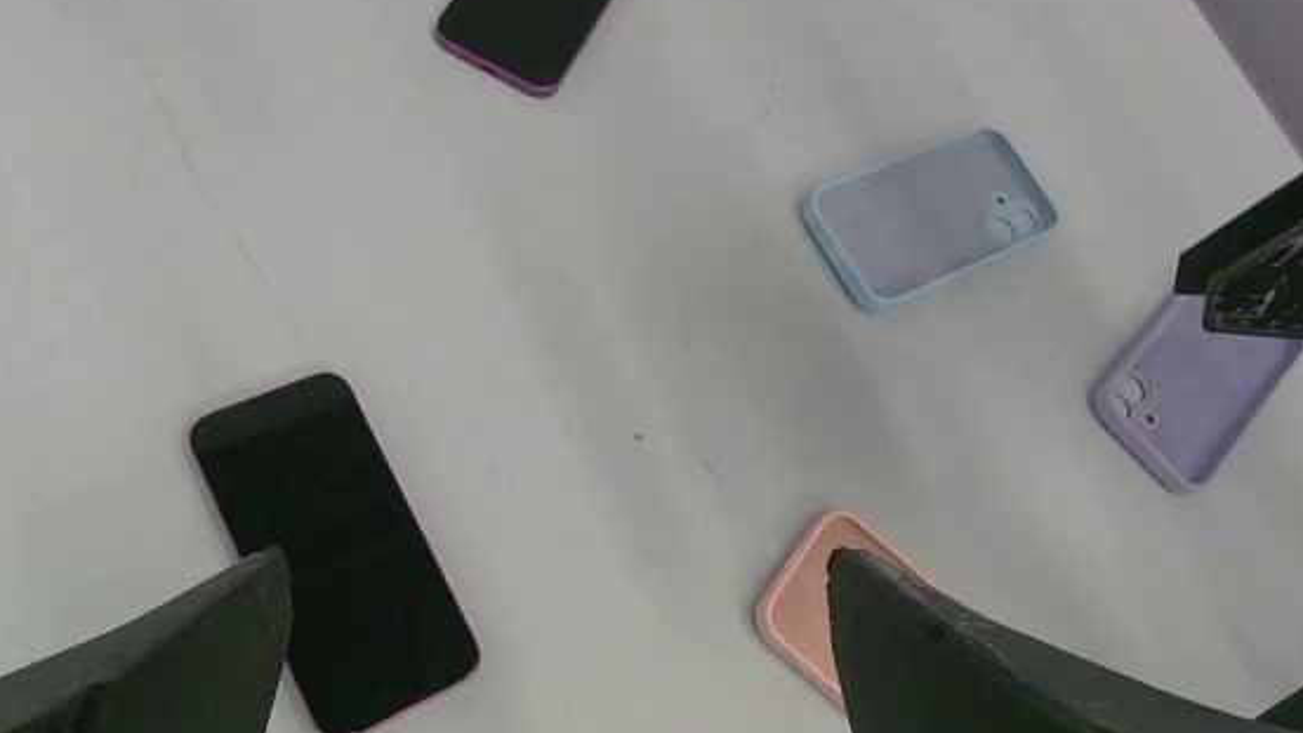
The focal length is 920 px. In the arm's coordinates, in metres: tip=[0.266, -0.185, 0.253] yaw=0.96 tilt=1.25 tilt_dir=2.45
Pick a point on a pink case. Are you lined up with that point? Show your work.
Pink case: at (790, 609)
Where the gripper would land, going straight down: (429, 712)
Gap right in the picture ≈ 0.162 m
Gap up in the picture ≈ 0.046 m
Picture right, in the arm's axes = (cos(yaw), sin(yaw)) = (cos(0.96), sin(0.96)) = (0.574, 0.819)
Picture up, in the arm's axes = (-sin(yaw), cos(yaw)) = (-0.819, 0.574)
Move = gap right × picture right + gap up × picture up = 0.162 × (0.574, 0.819) + 0.046 × (-0.819, 0.574) = (0.055, 0.159) m
Target = tip + move = (0.266, -0.185) + (0.055, 0.159) = (0.321, -0.026) m
Length of the move = √(0.055² + 0.159²) = 0.168 m
Lined up (within 0.02 m)? 0.168 ≥ 0.02, so no
